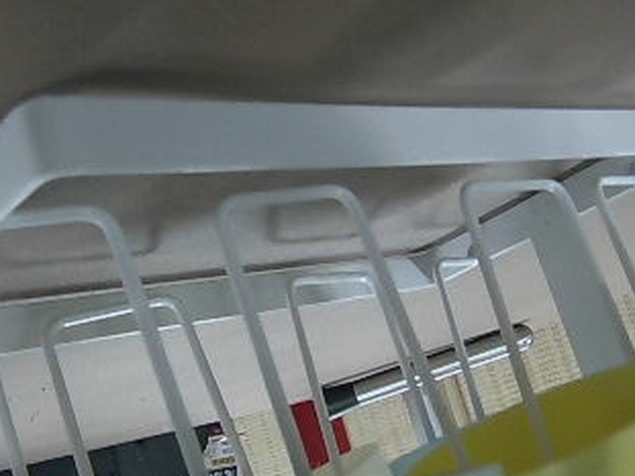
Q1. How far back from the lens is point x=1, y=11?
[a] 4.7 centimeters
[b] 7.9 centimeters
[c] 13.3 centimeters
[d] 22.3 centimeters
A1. c

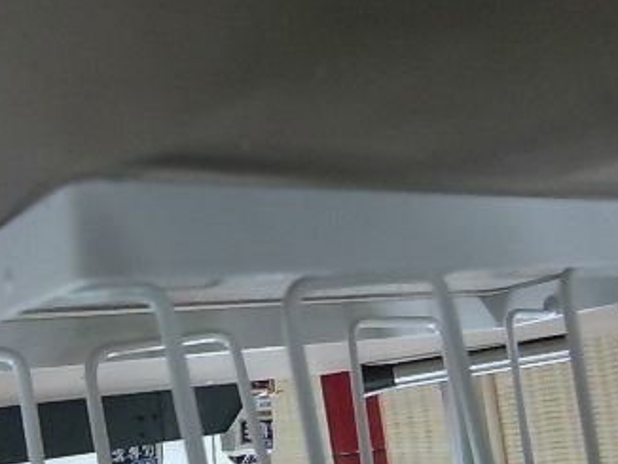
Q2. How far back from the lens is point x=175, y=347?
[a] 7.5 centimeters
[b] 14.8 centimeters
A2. b

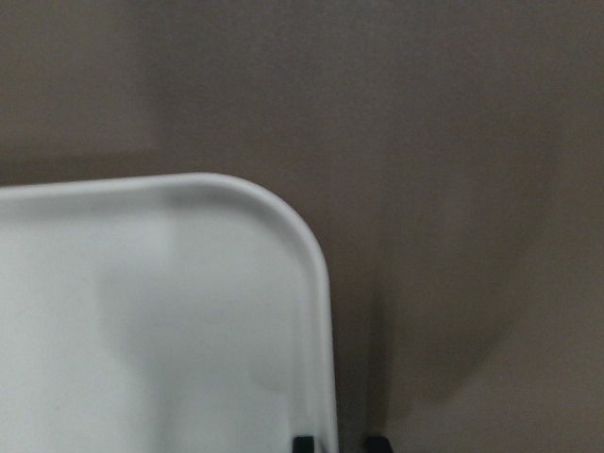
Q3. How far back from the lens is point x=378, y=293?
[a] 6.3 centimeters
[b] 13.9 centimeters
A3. b

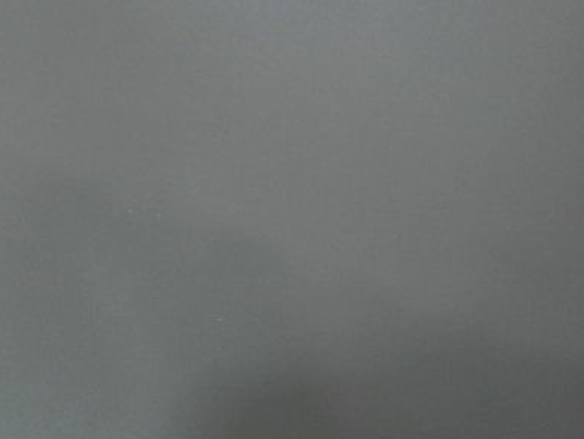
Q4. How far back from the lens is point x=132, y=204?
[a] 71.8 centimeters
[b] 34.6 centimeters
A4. b

